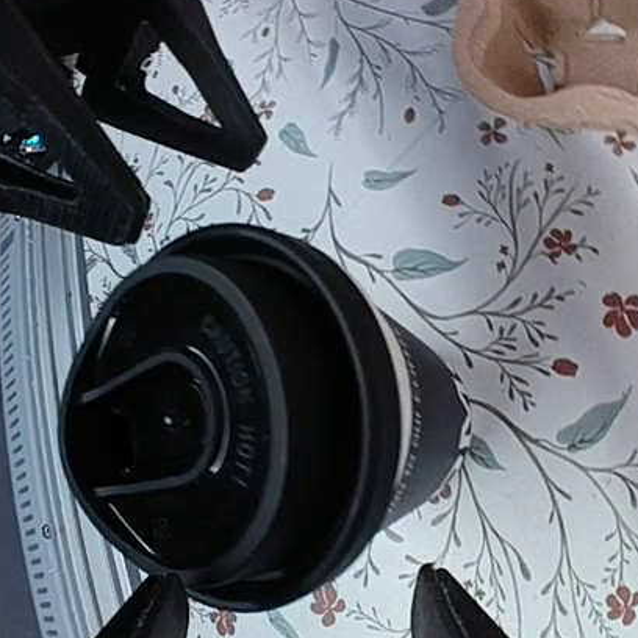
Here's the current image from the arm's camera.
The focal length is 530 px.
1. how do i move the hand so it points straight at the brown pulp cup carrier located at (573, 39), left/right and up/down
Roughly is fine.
right by 121 millimeters, then up by 119 millimeters
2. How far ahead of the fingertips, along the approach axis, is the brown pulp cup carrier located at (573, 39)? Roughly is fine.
about 156 millimeters
